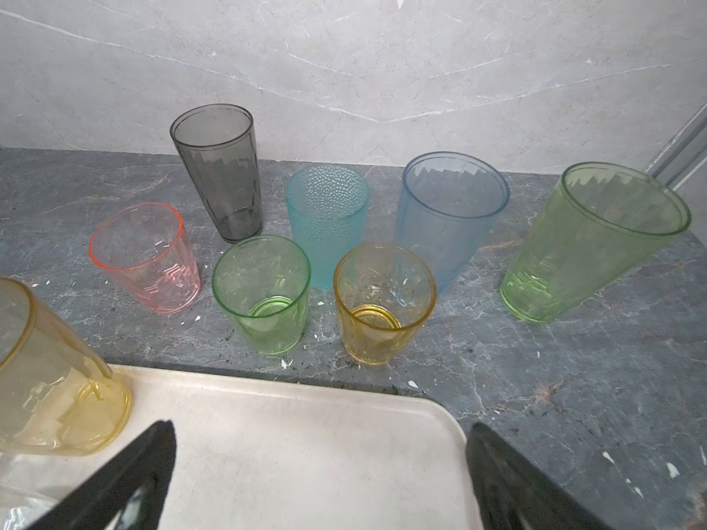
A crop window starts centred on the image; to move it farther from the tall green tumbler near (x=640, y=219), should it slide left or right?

left

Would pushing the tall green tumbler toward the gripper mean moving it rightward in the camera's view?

no

